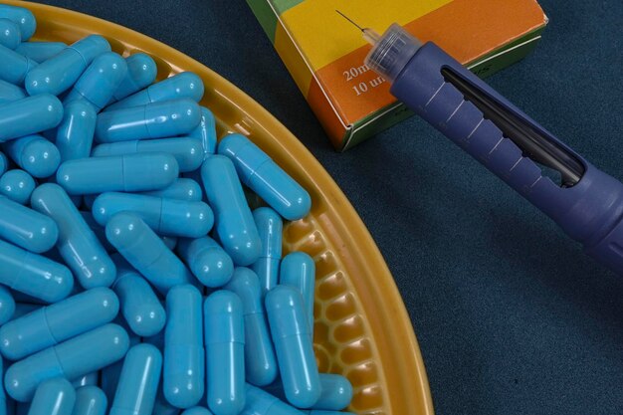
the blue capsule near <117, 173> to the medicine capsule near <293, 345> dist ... 0.04 meters.
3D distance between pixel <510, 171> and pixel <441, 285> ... 0.03 meters.
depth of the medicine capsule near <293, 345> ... 0.18 meters.
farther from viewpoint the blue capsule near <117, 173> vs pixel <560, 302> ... Pixel <560, 302>.
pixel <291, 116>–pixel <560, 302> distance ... 0.07 meters.
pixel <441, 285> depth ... 0.22 meters.
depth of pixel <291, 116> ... 0.23 meters.
